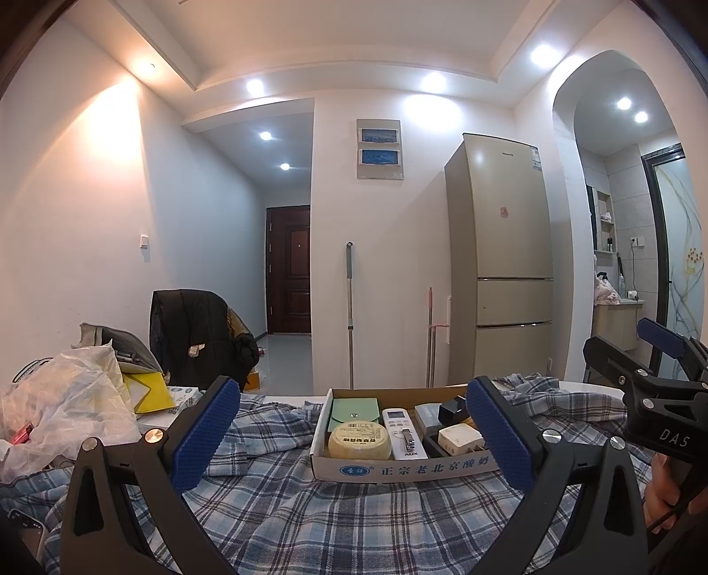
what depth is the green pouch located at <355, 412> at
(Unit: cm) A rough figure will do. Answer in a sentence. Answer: From where the picture was taken, the green pouch located at <355, 412> is about 38 cm away.
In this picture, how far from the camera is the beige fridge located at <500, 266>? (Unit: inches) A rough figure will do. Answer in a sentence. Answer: Relative to the camera, the beige fridge located at <500, 266> sits at a depth of 50 in.
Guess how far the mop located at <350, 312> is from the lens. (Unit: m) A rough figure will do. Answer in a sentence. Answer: Along the camera's viewing axis, the mop located at <350, 312> is 1.76 m out.
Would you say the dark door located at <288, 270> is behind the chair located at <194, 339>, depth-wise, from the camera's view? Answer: yes
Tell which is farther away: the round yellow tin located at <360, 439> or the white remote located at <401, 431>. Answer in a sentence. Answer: Between the round yellow tin located at <360, 439> and the white remote located at <401, 431>, the greater distance from the camera belongs to the white remote.
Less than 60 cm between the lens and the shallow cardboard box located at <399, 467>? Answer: yes
